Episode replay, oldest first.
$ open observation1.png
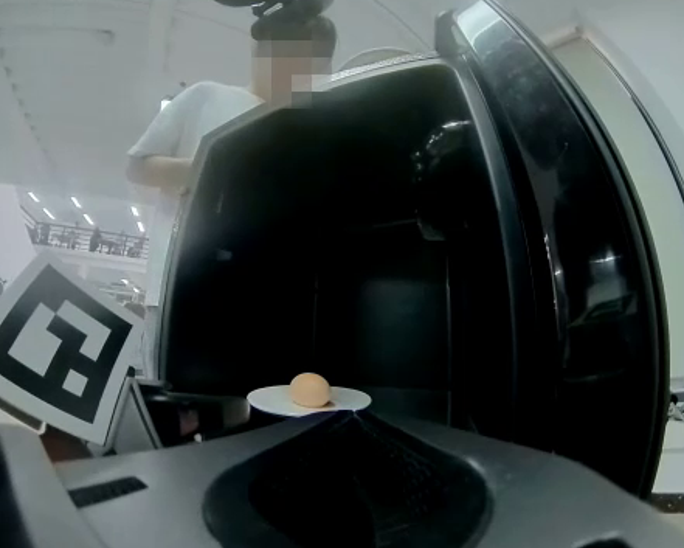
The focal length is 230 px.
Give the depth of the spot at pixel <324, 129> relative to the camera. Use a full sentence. The spot at pixel <324, 129> has a depth from the camera of 26.5cm.
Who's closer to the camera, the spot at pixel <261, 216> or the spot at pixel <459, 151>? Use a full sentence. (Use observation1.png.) For the spot at pixel <261, 216> versus the spot at pixel <459, 151>, closer to the camera is the spot at pixel <459, 151>.
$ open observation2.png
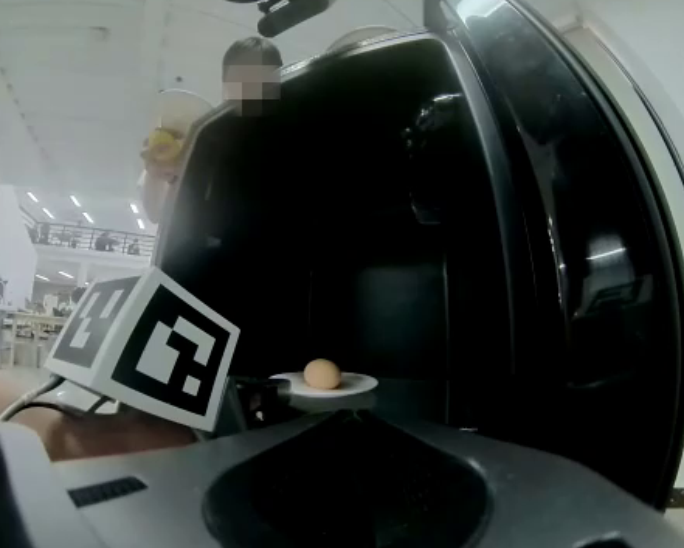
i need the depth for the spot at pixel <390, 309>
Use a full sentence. The depth of the spot at pixel <390, 309> is 41.3cm.
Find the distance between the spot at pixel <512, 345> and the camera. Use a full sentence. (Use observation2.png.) The estimated depth of the spot at pixel <512, 345> from the camera is 9.5cm.
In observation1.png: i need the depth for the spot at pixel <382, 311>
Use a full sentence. The distance between the camera and the spot at pixel <382, 311> comes out to 43.5cm.
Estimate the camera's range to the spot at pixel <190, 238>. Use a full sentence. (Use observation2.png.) The spot at pixel <190, 238> appears at a camera distance of 25.9cm.
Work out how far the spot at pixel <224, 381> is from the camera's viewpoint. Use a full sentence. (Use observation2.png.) The spot at pixel <224, 381> appears at a camera distance of 12.2cm.
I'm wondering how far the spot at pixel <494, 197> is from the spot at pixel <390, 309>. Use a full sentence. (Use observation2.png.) The distance separating the spot at pixel <390, 309> and the spot at pixel <494, 197> is roughly 31.8cm.
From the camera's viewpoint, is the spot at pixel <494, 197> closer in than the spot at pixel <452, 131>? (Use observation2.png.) yes
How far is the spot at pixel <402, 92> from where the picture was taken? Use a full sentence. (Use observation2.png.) The z-distance from the camera to the spot at pixel <402, 92> is 21.6cm.
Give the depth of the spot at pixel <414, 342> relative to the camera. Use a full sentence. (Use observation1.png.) From the lens, the spot at pixel <414, 342> is about 39.7cm away.
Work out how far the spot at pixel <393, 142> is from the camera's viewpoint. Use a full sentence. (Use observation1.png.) The spot at pixel <393, 142> lies at roughly 27.4cm from the camera.
